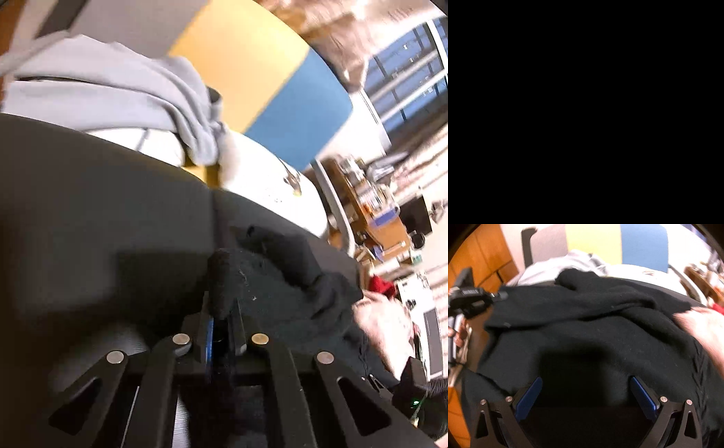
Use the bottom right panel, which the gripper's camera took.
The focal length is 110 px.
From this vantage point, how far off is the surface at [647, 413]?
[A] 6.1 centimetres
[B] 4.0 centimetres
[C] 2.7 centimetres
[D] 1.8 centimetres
[A] 6.1 centimetres
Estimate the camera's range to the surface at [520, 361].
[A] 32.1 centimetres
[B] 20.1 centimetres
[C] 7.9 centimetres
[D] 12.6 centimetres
[D] 12.6 centimetres
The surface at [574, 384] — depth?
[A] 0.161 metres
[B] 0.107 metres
[B] 0.107 metres
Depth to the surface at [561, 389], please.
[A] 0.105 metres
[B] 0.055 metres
[A] 0.105 metres
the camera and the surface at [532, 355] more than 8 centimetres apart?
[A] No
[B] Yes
[B] Yes
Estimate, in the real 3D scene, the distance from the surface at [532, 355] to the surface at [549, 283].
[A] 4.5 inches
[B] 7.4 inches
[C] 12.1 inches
[C] 12.1 inches
